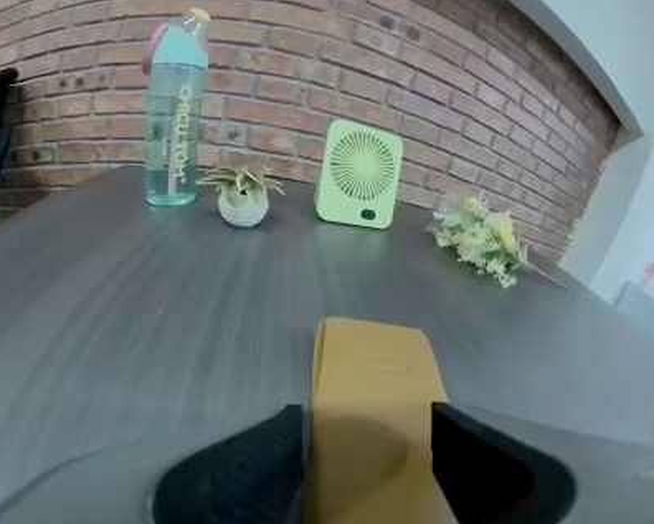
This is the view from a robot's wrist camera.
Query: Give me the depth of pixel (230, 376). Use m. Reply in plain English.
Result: Maybe 0.136 m.
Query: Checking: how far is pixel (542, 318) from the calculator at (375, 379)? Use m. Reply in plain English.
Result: Best guess: 0.304 m.
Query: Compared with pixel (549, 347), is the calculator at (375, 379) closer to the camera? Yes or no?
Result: yes
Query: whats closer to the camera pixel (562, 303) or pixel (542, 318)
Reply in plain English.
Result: Pixel (542, 318), it seems.
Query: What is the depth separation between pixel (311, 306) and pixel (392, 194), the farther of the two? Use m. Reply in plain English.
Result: Around 0.213 m, I think.
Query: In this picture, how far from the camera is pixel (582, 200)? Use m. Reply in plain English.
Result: Somewhere near 0.755 m.
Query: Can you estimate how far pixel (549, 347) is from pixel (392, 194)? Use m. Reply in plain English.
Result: ~0.336 m
